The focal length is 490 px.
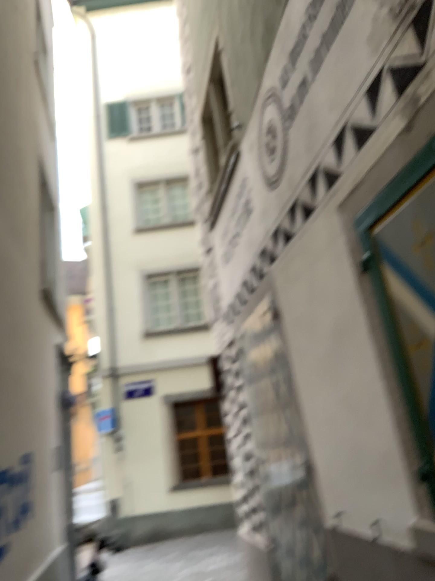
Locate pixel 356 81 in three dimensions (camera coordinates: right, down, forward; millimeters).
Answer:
(672, -1012, 2404)

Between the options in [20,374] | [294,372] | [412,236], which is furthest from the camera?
[20,374]

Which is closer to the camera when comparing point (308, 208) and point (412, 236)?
point (412, 236)

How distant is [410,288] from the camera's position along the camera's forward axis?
7.05 feet

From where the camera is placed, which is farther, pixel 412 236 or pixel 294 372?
pixel 294 372

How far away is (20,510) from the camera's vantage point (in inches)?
150

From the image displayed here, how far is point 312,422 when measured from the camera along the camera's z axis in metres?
3.36

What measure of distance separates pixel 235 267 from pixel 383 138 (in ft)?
8.95

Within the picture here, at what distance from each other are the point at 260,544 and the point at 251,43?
4502 mm

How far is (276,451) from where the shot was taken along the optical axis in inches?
164

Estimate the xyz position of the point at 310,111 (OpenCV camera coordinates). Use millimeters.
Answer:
(550, -1061, 2939)

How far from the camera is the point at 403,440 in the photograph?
232cm

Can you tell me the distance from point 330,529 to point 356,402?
1048mm

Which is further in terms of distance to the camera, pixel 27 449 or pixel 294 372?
pixel 27 449

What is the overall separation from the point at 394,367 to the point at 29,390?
3417 mm

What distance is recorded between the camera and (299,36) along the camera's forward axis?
298 centimetres

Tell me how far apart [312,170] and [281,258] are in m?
0.92

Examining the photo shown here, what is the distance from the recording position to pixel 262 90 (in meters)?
3.73

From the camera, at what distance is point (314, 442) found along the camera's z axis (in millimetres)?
3354

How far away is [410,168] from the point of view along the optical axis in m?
2.08

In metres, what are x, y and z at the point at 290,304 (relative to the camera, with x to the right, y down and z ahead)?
(0.53, 0.11, 3.61)

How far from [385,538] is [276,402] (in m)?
1.62

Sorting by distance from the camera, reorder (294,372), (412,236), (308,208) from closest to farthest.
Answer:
(412,236) → (308,208) → (294,372)
